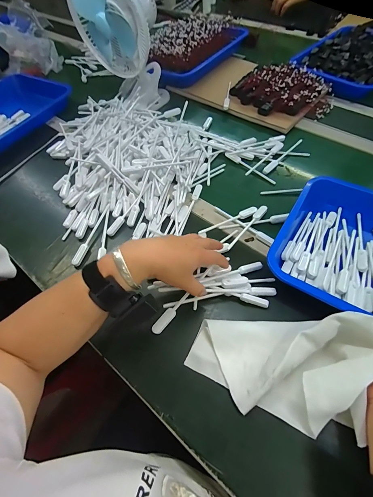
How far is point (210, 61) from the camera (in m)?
0.808
